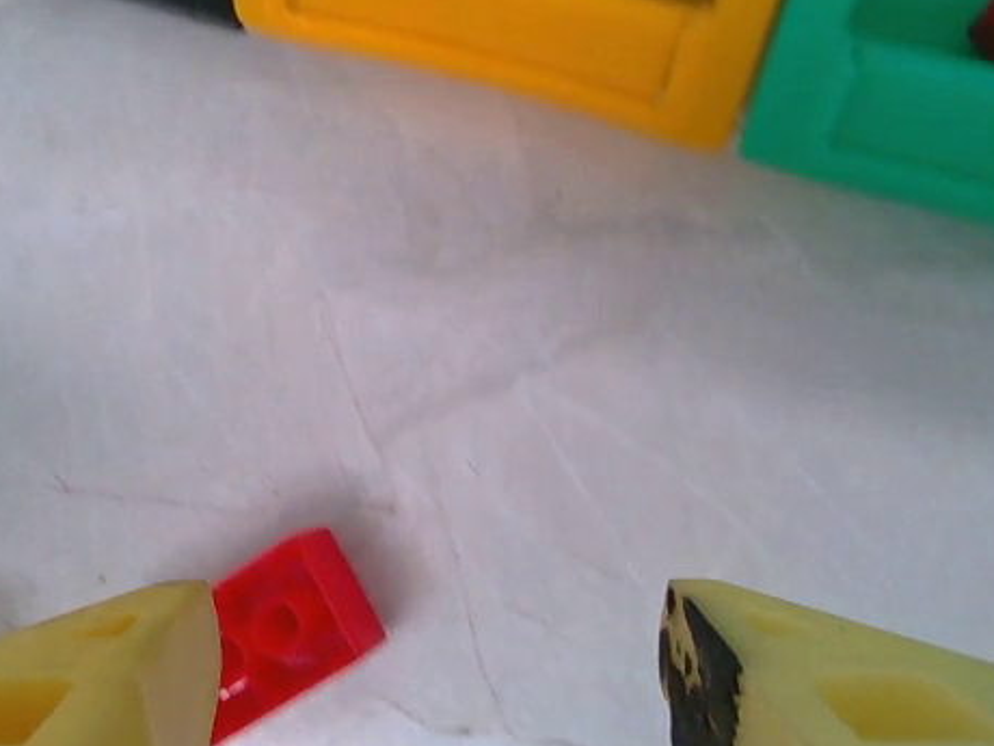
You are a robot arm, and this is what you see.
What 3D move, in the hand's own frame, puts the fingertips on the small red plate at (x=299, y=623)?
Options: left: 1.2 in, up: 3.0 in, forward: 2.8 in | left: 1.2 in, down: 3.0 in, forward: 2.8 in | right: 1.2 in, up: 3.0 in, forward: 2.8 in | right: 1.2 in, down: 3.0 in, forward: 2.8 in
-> left: 1.2 in, down: 3.0 in, forward: 2.8 in
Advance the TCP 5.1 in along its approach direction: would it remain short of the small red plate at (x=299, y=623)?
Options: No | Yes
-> No
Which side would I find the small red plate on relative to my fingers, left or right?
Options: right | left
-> left
